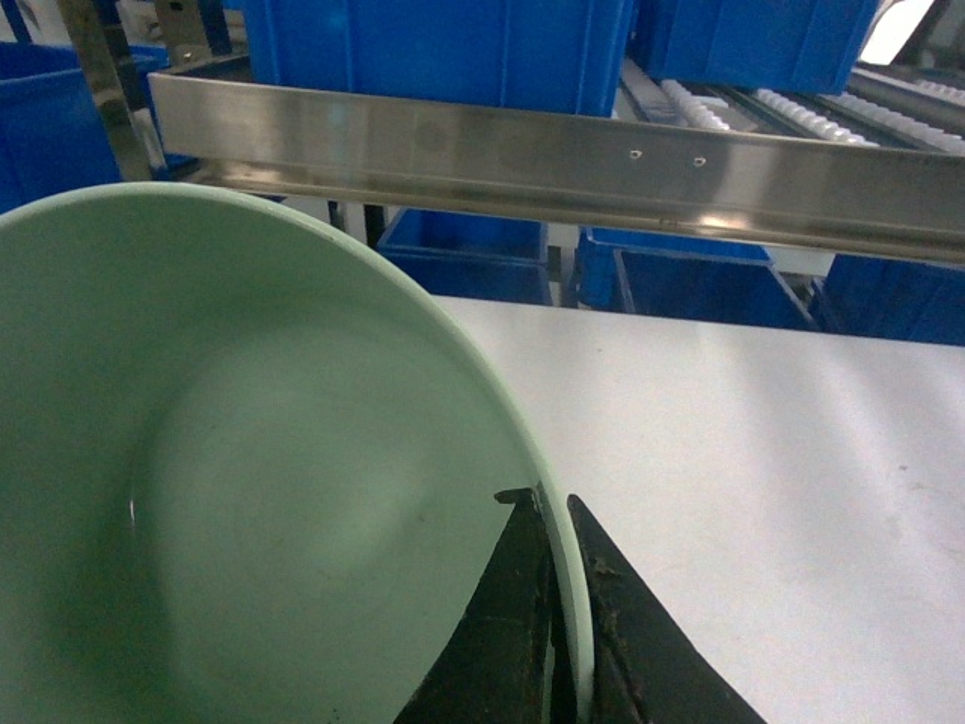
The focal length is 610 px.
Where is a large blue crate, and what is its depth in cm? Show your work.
Position in the image: (523, 53)
Edge pixels: (252, 58), (621, 58)
Size in the image = 621 - 252 = 369 px
True size ≈ 32.3 cm
Distance = focal length × true size / size in the image = 610 × 32.3 / 369 = 53.4 cm
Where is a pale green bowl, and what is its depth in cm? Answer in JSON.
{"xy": [260, 448], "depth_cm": 12.1}
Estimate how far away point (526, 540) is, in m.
0.080
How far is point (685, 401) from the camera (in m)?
0.534
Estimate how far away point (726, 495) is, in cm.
46.0
